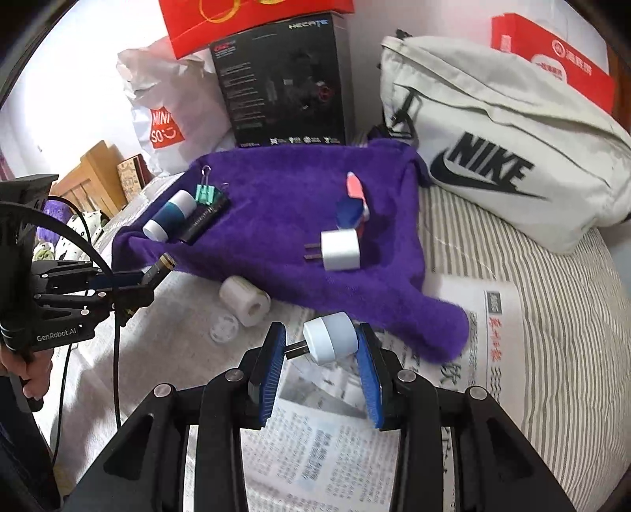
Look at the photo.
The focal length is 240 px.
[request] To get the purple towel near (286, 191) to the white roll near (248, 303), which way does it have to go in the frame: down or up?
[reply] down
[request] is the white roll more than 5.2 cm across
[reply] No.
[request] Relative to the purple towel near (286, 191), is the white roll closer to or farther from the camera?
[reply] closer
